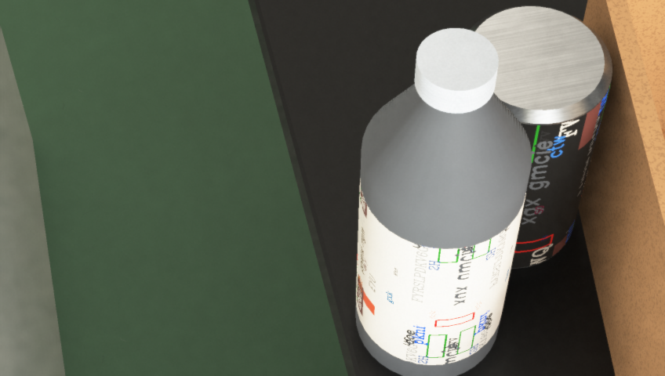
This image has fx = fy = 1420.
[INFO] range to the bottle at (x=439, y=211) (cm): 54.2
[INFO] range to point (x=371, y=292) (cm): 61.6
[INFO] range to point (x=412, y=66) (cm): 75.9
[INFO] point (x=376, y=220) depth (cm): 56.8
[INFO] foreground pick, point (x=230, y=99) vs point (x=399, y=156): point (x=399, y=156)
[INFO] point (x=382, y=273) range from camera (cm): 59.4
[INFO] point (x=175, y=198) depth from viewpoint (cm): 146.1
